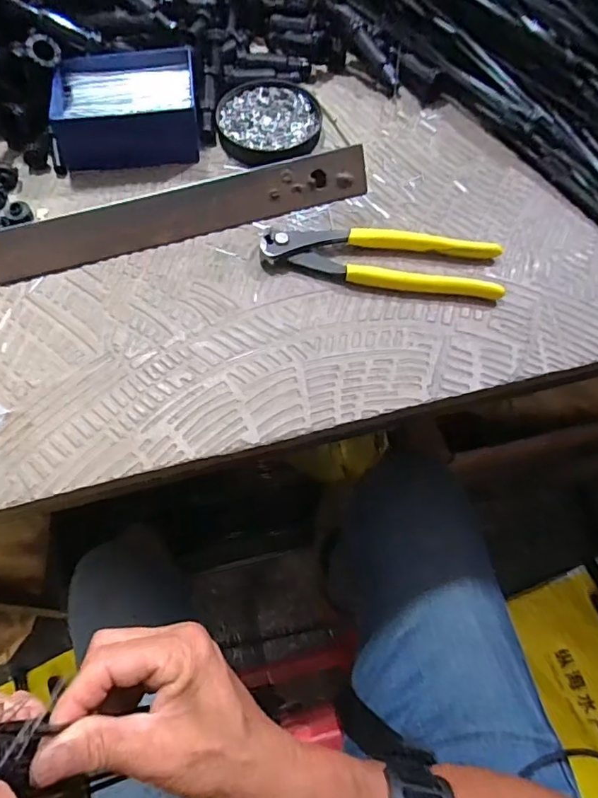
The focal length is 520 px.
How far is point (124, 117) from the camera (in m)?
0.41
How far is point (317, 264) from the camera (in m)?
0.36
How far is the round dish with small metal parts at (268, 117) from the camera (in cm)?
43.7
